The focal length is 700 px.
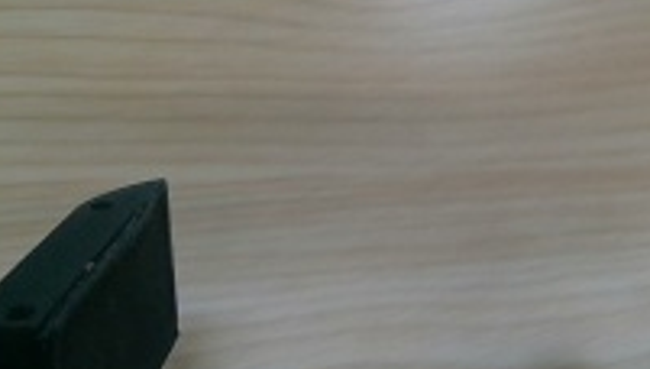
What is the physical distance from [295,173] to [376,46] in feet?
0.12

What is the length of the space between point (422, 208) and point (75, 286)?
0.238ft

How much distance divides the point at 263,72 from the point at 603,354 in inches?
3.33

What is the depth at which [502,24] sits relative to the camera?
0.16 m

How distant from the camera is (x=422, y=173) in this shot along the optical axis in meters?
0.13

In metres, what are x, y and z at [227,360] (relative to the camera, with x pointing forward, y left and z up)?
(0.114, 0.015, -0.028)

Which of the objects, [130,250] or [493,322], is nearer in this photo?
[130,250]

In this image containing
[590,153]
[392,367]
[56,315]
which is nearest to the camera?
[56,315]

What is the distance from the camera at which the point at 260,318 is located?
11.8cm

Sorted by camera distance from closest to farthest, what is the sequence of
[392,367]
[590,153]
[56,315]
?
[56,315], [392,367], [590,153]

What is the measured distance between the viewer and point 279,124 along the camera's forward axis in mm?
139

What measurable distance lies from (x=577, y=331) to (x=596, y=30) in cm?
7.3

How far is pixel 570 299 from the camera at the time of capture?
121 millimetres

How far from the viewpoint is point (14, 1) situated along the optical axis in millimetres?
155

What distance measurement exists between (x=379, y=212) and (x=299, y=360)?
3.1 centimetres

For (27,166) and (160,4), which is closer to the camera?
(27,166)

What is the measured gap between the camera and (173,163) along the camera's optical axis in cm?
13.4

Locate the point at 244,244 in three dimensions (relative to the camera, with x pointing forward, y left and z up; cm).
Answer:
(12.5, 1.4, -1.1)

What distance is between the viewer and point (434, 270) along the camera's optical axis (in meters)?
0.12

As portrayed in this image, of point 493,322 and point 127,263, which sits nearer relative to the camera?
point 127,263

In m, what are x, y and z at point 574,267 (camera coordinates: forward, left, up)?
(0.124, -0.045, -0.015)

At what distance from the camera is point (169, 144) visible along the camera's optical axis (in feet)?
0.45
